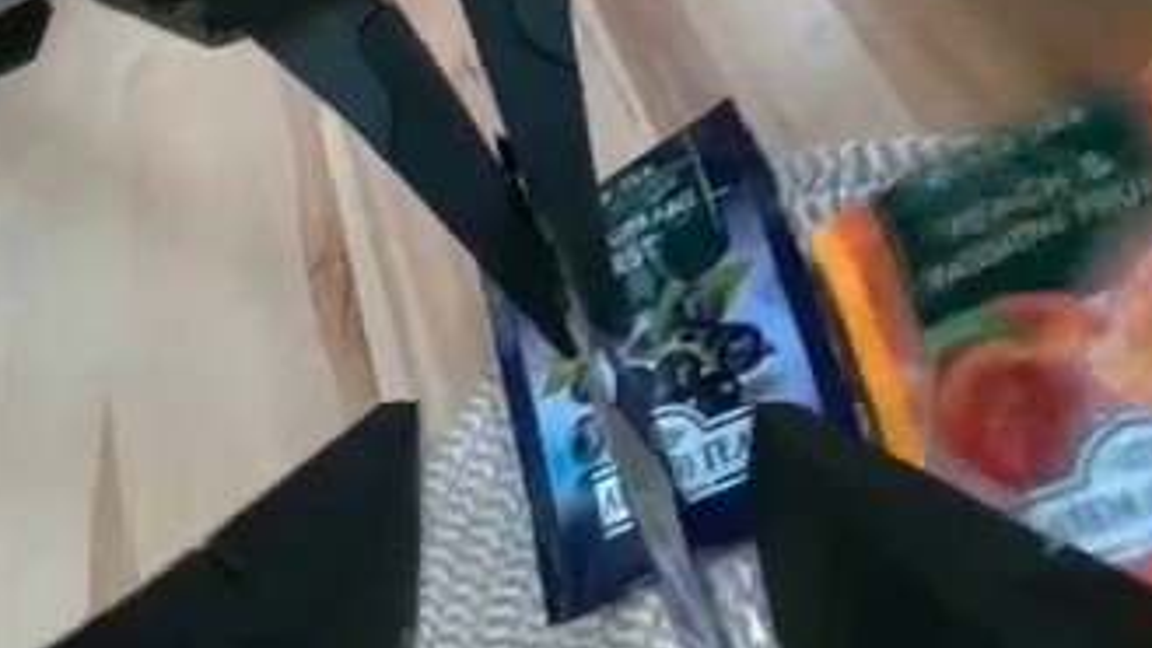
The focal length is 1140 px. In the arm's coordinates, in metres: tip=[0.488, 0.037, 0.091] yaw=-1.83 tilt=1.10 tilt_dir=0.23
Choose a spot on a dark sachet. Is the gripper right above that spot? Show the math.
Dark sachet: at (723, 352)
Where the gripper would land: (986, 614)
Error right in the image ≈ -0.028 m
Error up in the image ≈ 0.045 m
Image right, in the arm's axes = (cos(yaw), sin(yaw)) = (cos(-1.83), sin(-1.83)) = (-0.256, -0.967)
Image up, in the arm's axes = (-sin(yaw), cos(yaw)) = (0.967, -0.256)
Move = error right × image right + error up × image up = -0.028 × (-0.256, -0.967) + 0.045 × (0.967, -0.256) = (0.051, 0.016) m
Goal = tip + move = (0.488, 0.037) + (0.051, 0.016) = (0.539, 0.053) m
Distance to move = √(0.051² + 0.016²) = 0.053 m
Lined up (within 0.02 m)? 0.053 ≥ 0.02, so no
